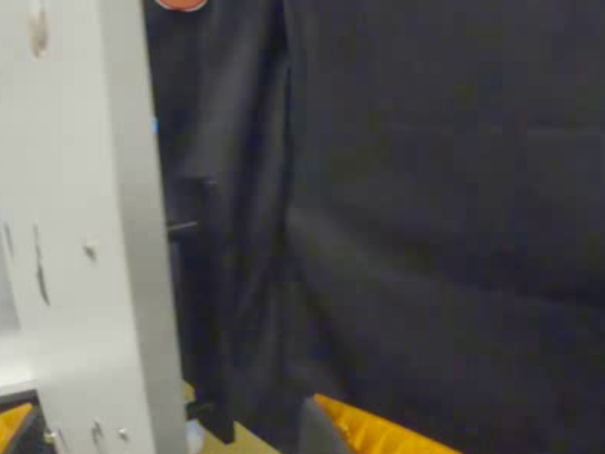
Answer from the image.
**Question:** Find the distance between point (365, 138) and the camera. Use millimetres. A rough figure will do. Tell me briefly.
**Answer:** About 1131mm from the camera.

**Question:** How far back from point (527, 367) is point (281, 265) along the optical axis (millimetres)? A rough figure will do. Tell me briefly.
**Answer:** Depth difference is 426mm.

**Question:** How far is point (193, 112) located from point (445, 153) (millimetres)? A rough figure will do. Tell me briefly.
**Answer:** Estimated: 569mm.

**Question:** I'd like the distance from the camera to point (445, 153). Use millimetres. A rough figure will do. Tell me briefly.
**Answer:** 1002mm or so.

